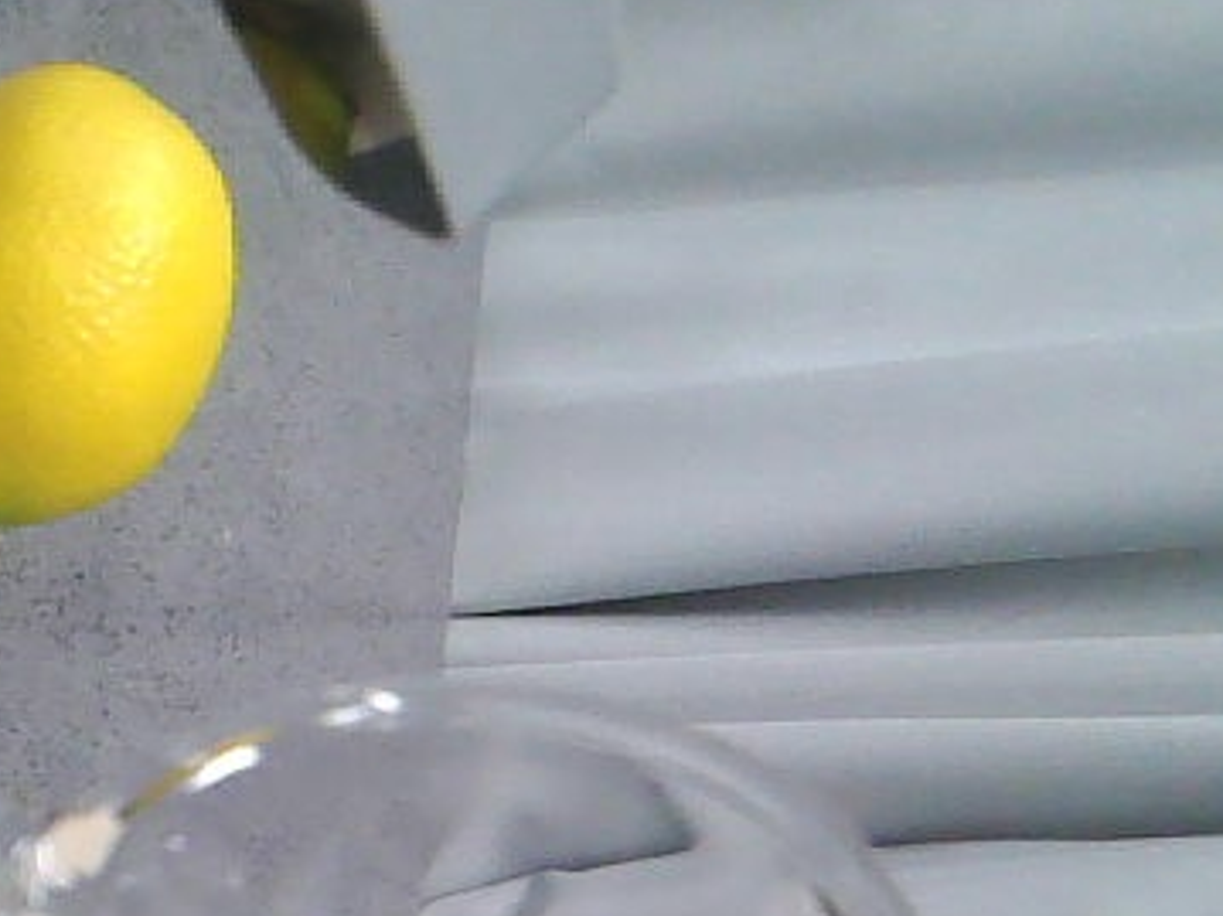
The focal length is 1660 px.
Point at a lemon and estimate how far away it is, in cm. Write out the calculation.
Position in the image: (63, 219)
Edges: (46, 66), (75, 507)
Span in the image = √((75 − 46)² + (507 − 66)²) = 442 px
True span ≈ 7.8 cm
Distance from the camera = focal length × true span / span in the image = 1660 × 7.8 / 442 = 29.3 cm
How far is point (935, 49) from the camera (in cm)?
70.0
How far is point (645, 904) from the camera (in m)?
0.12
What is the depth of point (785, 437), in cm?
66.4
